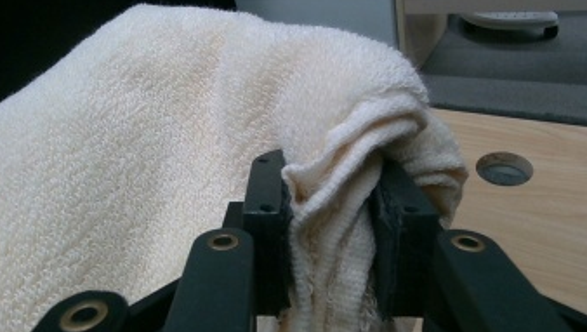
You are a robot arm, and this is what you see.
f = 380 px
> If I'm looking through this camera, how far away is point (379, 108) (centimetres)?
7.2
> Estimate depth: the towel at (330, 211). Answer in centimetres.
7.8
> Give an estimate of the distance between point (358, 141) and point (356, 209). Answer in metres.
0.015
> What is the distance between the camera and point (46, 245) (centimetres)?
9.2
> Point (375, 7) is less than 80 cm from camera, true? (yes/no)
No
